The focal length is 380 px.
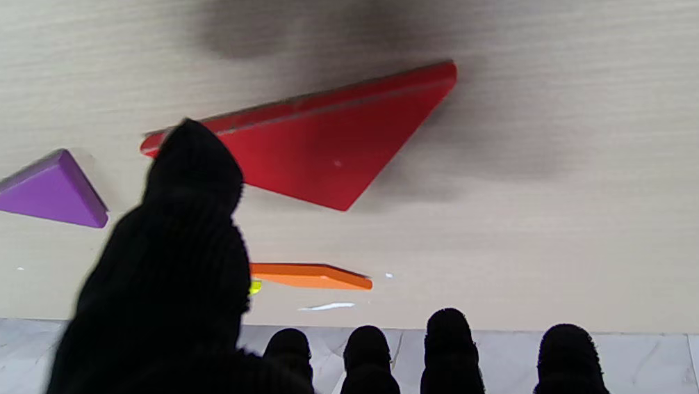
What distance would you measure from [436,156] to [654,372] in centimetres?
57.5

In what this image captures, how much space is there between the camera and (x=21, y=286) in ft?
1.36

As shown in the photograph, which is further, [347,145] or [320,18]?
[347,145]

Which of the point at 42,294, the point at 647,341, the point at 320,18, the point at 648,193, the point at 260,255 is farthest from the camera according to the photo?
the point at 647,341

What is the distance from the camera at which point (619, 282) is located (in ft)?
0.91

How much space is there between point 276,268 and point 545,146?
0.697 ft

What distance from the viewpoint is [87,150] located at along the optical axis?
17.9cm

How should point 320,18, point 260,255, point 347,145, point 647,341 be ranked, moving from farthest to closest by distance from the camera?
point 647,341 > point 260,255 > point 347,145 > point 320,18

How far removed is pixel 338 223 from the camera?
22.4 cm

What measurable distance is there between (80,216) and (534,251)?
27.3cm

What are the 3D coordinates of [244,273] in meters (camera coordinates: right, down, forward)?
(-0.019, 0.014, 0.070)

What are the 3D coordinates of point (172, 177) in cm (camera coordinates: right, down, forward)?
(-3.7, -0.4, 8.3)

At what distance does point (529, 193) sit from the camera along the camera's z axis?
178 mm

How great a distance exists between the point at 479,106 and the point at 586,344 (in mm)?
86

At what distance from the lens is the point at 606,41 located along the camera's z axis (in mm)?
105

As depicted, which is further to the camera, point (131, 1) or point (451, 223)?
point (451, 223)

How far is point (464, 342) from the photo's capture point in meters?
0.12

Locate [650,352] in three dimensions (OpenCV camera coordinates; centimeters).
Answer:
(42.8, 22.1, 50.2)

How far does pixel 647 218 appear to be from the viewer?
19.0cm

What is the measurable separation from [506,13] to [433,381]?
0.11 metres

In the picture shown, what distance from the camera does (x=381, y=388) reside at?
0.371ft

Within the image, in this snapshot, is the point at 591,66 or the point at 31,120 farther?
the point at 31,120

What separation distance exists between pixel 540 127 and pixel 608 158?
0.127ft
